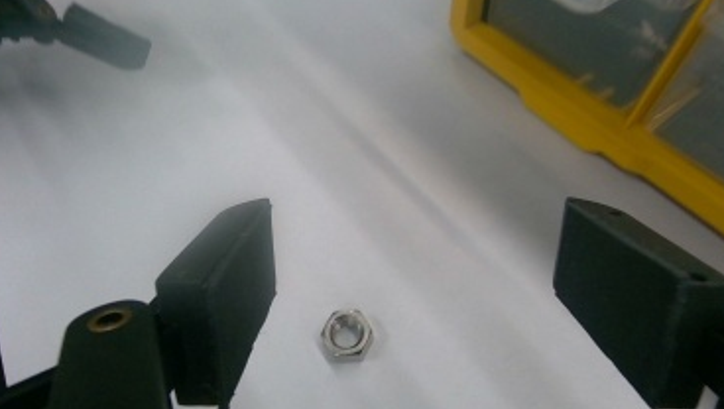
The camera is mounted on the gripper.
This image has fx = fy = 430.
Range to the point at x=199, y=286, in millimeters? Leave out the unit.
66
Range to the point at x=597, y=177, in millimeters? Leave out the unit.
241
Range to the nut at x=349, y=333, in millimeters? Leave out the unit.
201
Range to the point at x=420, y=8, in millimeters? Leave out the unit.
341
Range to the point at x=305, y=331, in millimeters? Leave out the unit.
205
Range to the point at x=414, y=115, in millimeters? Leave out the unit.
279
